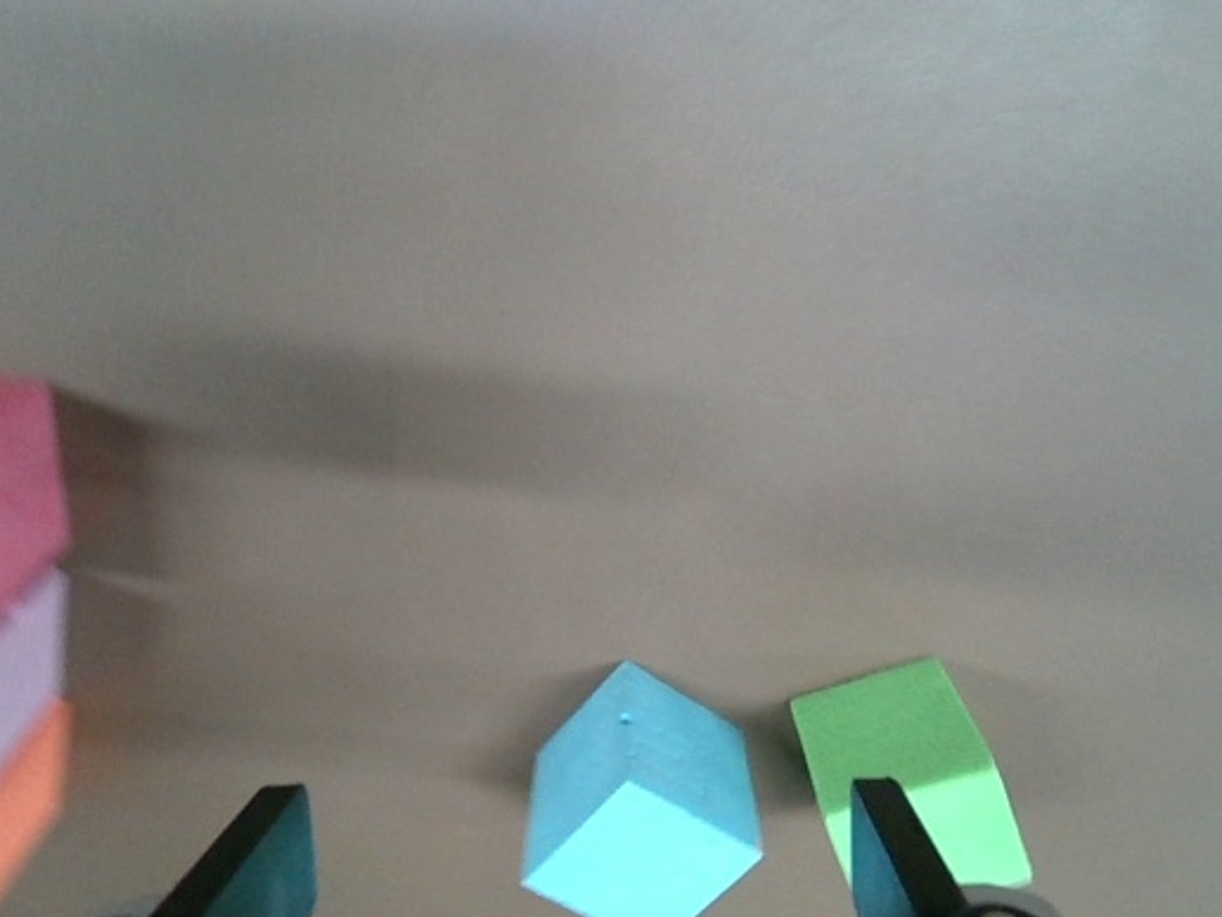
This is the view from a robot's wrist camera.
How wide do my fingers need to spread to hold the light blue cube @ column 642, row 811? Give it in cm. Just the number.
8.9
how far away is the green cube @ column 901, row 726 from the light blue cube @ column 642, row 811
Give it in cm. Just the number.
9.7
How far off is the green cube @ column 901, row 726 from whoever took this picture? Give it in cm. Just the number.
32.2
